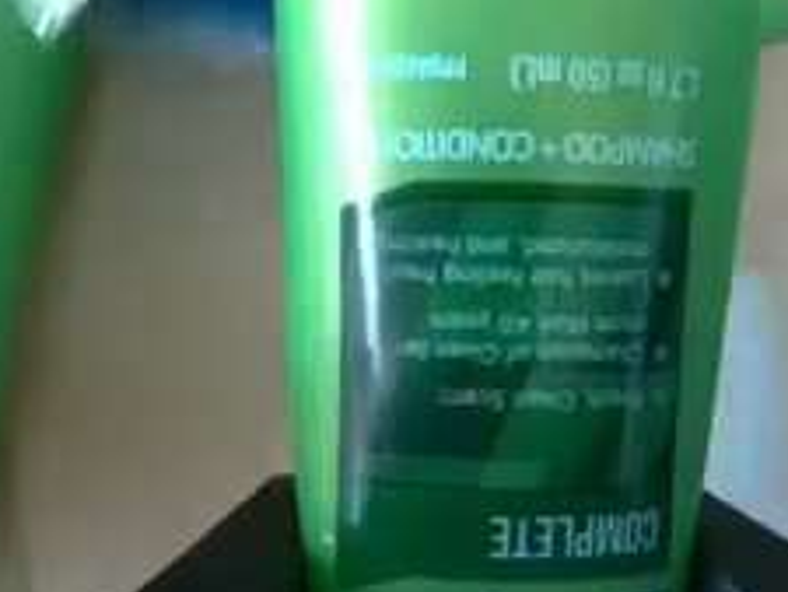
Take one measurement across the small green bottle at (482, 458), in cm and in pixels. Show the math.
True size ≈ 2.9 cm
Edges: (295, 458), (702, 458)
Size in the image = 702 - 295 = 407 px
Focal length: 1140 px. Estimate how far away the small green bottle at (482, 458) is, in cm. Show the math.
Depth = focal length × true size / size in the image = 1140 × 2.9 / 407 = 8.1 cm
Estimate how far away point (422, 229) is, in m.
0.074
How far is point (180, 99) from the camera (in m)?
0.113
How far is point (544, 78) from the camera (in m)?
0.072
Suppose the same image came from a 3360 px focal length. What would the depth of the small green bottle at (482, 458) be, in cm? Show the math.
Depth = focal length × true size / size in the image = 3360 × 2.9 / 407 = 23.9 cm
